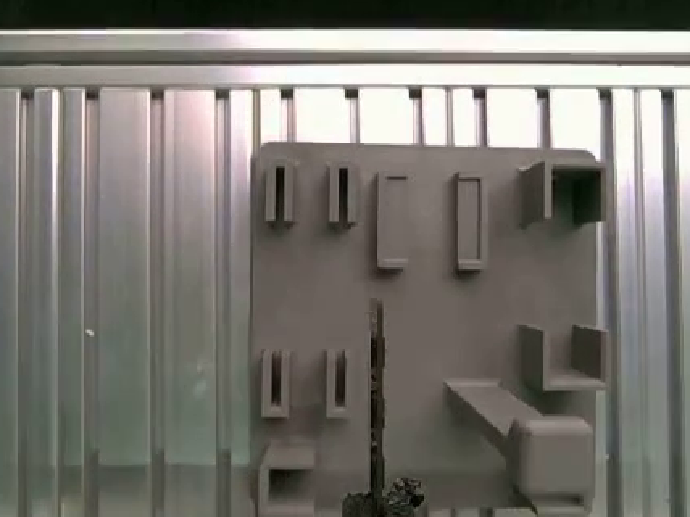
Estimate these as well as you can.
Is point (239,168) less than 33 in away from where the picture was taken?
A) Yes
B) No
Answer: A
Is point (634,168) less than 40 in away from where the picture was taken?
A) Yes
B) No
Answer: A
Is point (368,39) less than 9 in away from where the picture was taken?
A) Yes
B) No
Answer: B
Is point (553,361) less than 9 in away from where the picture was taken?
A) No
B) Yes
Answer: A
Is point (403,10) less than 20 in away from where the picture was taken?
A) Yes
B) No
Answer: B
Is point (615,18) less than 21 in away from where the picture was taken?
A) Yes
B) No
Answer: B
